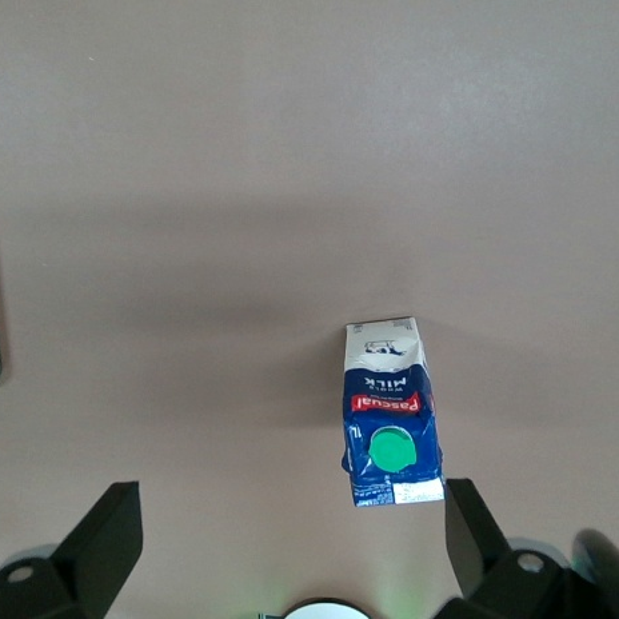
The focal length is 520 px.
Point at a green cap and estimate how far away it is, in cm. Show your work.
Location: (391, 446)
Edges: (371, 458), (411, 439)
Size in the image = sqrt((411 - 371)^2 + (458 - 439)^2) = 44 px
Actual size ≈ 3.3 cm
Depth = focal length * actual size / size in the image = 520 * 3.3 / 44 = 39.0 cm
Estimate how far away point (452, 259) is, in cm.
53.9
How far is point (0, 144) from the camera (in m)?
0.53
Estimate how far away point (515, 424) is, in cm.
59.0
